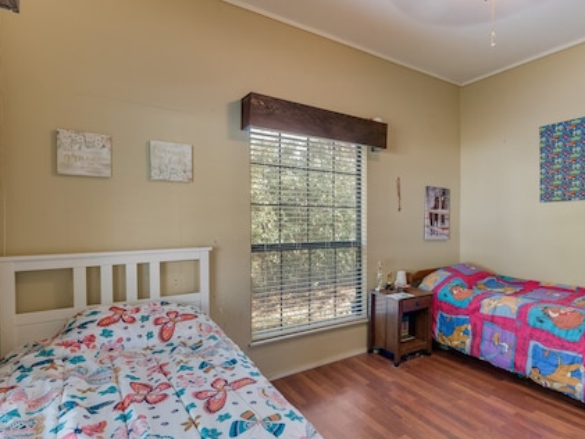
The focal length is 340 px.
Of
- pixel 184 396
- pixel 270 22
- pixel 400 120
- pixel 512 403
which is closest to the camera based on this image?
pixel 184 396

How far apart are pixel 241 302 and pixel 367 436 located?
4.07 ft

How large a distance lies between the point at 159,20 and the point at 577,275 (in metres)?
3.92

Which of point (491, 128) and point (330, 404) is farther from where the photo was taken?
point (491, 128)

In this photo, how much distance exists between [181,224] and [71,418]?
1398 mm

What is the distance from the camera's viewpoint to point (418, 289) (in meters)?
3.18

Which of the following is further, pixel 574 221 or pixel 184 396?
pixel 574 221

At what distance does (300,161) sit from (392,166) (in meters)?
1.04

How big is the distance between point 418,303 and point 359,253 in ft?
2.30

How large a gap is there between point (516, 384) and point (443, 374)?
531mm

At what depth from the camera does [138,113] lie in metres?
2.33

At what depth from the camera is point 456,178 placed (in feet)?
12.5

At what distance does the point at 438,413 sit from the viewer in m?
2.09

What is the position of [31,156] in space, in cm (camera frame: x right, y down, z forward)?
(-142, -34, 208)

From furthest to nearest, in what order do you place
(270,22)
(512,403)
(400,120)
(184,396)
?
(400,120), (270,22), (512,403), (184,396)

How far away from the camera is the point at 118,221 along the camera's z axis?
225cm

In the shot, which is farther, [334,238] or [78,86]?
[334,238]

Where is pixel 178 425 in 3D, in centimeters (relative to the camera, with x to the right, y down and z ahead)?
(-36, 68, 115)

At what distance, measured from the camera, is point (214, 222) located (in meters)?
2.54

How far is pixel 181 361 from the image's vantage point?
166cm

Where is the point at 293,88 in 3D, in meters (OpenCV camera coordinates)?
(0.03, -1.08, 2.87)

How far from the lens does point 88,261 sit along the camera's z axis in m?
2.11

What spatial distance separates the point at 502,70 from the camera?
3428 millimetres
